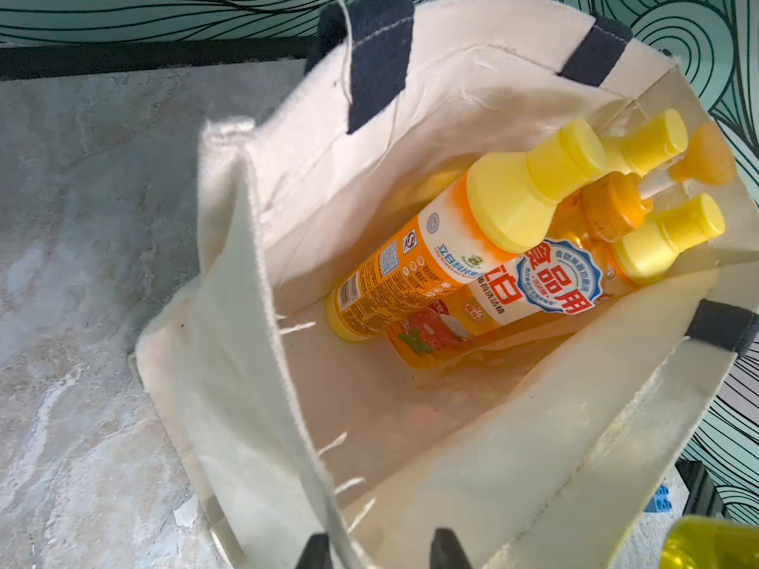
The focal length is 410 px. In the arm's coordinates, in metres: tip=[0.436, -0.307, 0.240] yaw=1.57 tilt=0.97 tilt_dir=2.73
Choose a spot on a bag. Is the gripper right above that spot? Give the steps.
Bag: at (521, 447)
Going straight down, the gripper lands at: (209, 510)
Offset right in the image: about 0.090 m
Offset up in the image: about 0.026 m
Image right, in the arm's axes = (cos(yaw), sin(yaw)) = (cos(1.57), sin(1.57)) = (0.001, 1.000)
Image up, in the arm's axes = (-sin(yaw), cos(yaw)) = (-1.000, 0.001)
Move = offset right * image right + offset up * image up = 0.090 * (0.001, 1.000) + 0.026 * (-1.000, 0.001) = (-0.026, 0.090) m
New position = tip + move = (0.436, -0.307) + (-0.026, 0.090) = (0.410, -0.217) m
Distance to move = sqrt((-0.026)^2 + 0.090^2) = 0.094 m
Lined up (within 0.02 m)? 0.094 >= 0.02, so no
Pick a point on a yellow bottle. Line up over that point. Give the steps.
Yellow bottle: at (577, 271)
Going straight down, the gripper lands at: (209, 510)
Offset right in the image: about 0.159 m
Offset up in the image: about 0.123 m
Image right, in the arm's axes = (cos(yaw), sin(yaw)) = (cos(1.57), sin(1.57)) = (0.001, 1.000)
Image up, in the arm's axes = (-sin(yaw), cos(yaw)) = (-1.000, 0.001)
Move = offset right * image right + offset up * image up = 0.159 * (0.001, 1.000) + 0.123 * (-1.000, 0.001) = (-0.123, 0.159) m
New position = tip + move = (0.436, -0.307) + (-0.123, 0.159) = (0.313, -0.148) m
Distance to move = sqrt((-0.123)^2 + 0.159^2) = 0.201 m
Lined up before moving (within 0.02 m)? 0.201 >= 0.02, so no
